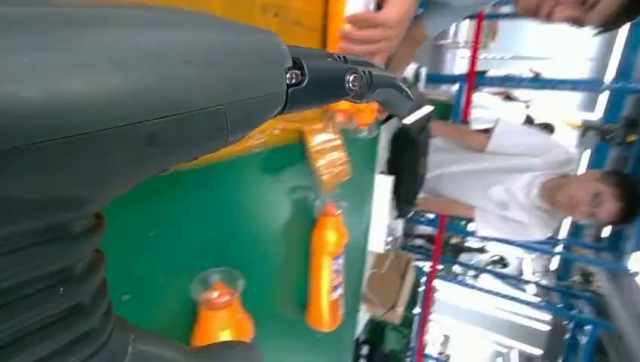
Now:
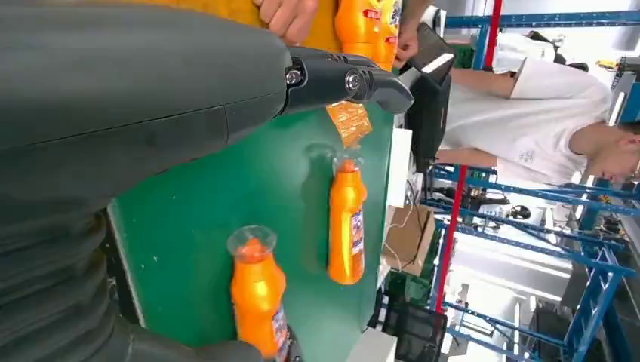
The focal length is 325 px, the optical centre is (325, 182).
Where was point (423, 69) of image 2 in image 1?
[404, 121]
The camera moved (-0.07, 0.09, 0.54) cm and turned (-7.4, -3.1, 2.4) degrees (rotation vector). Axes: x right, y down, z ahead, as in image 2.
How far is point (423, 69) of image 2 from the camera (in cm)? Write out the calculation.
Same point in image 1: (404, 121)
Lens distortion: small
With the camera's turn undone = (404, 121) rotated by (7.4, 3.1, -2.4) degrees = (422, 71)
Disparity in y = 71 − 69 = 2 px, too small to triangulate
Depth ≈ 91.8 cm
